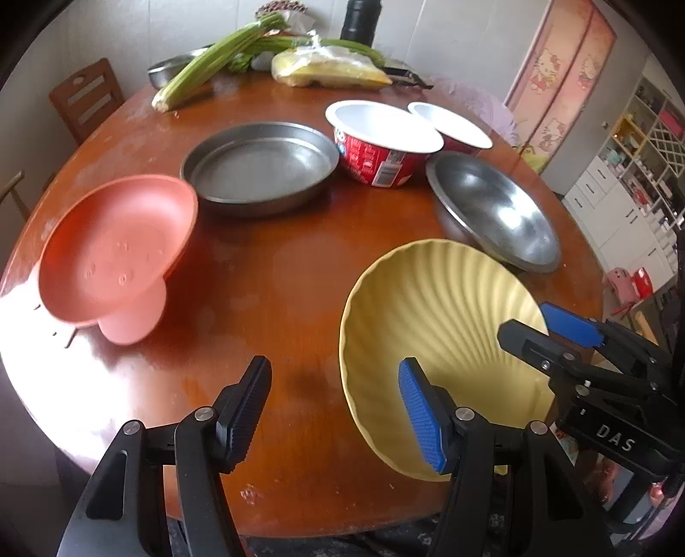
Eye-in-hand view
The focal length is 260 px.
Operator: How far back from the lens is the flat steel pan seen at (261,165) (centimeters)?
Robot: Maybe 21.8 cm.
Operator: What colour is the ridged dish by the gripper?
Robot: The ridged dish is yellow.
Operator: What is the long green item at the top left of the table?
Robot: A stalk of celery
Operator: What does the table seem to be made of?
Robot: Polished wood
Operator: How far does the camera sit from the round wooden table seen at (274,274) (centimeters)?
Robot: Estimated at 16.5 cm.
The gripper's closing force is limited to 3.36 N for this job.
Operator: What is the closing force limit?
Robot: The closing force limit is 3.36 N.
